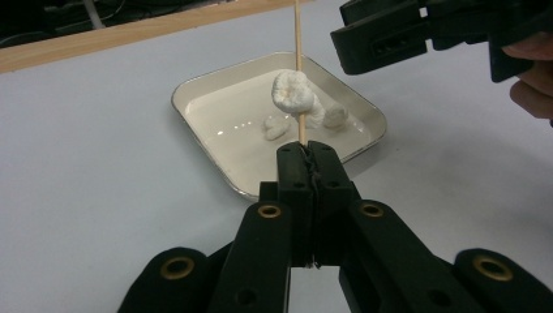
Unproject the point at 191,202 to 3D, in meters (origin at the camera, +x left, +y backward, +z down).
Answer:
(0.061, -0.202, 0.033)

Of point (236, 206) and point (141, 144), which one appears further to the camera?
point (141, 144)

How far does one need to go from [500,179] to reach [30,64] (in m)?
0.498

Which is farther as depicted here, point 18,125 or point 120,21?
point 120,21

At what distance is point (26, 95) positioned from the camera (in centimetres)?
26.5

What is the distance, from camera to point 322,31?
0.379m

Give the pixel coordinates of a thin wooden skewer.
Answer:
[298, 44]

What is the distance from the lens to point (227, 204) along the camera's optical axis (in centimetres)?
20.3

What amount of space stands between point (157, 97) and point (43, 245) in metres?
0.153

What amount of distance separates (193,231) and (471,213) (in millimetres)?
202

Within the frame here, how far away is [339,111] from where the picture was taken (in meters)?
0.254

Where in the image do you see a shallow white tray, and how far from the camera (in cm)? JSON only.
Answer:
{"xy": [196, 91], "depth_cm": 26.9}

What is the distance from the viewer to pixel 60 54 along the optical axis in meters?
0.345

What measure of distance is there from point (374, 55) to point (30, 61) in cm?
39.6

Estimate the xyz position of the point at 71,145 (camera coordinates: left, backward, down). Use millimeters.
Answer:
(168, -229, -9)

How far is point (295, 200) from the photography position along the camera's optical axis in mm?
79

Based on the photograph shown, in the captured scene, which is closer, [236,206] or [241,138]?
[236,206]

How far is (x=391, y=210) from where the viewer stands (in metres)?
0.074

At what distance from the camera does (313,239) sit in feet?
0.270
